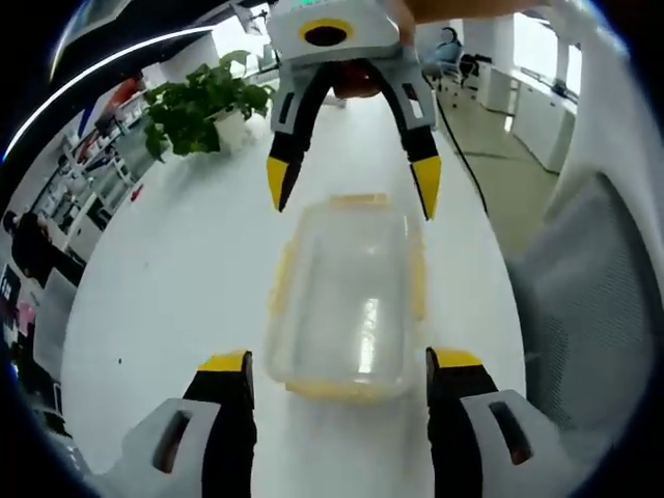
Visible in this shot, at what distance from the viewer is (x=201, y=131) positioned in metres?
0.400

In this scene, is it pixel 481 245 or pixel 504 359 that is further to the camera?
pixel 481 245

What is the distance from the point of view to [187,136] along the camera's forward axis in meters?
0.396

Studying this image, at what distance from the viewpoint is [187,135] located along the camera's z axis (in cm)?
39.3

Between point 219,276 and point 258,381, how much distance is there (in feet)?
0.516

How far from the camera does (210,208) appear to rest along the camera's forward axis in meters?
0.378

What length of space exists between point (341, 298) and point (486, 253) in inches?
7.47

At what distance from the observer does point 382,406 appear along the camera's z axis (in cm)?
16.4

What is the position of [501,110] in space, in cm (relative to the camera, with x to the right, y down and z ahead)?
(254.2, -215.3, 216.1)

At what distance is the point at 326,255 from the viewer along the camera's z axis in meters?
0.271

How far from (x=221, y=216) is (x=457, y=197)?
39.6 centimetres

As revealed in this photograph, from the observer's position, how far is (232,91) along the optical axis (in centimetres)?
38.9

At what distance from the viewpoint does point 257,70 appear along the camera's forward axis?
4.296 feet

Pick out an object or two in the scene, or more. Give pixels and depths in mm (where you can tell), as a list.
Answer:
- yellow latch [353,390]: 177 mm
- white tabletop [176,301]: 265 mm
- clear container [348,301]

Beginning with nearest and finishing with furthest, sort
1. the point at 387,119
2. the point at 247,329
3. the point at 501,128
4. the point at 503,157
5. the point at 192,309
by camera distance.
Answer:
1. the point at 247,329
2. the point at 192,309
3. the point at 387,119
4. the point at 503,157
5. the point at 501,128

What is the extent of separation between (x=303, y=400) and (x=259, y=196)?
323mm

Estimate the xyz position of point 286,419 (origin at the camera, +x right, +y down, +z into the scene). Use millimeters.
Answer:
(-50, 168, 165)

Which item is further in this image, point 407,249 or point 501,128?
point 501,128
